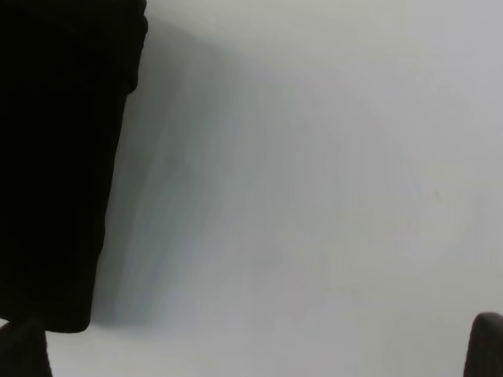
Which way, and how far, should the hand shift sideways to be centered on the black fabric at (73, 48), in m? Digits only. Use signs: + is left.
+0.069

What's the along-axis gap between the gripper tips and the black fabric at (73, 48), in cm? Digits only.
12.5

